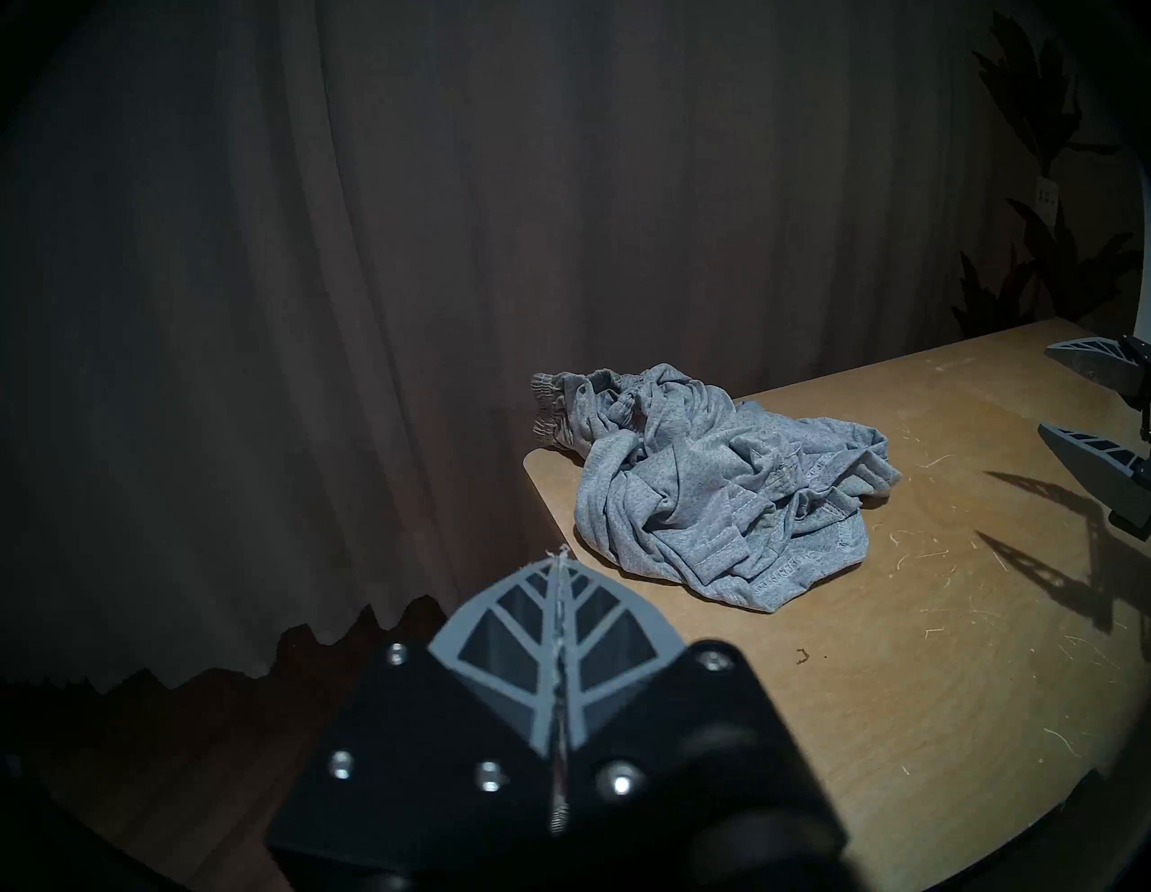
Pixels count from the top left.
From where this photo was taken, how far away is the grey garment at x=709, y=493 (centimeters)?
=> 22.7 centimeters
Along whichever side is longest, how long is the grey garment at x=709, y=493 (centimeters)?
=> 22.9 centimeters
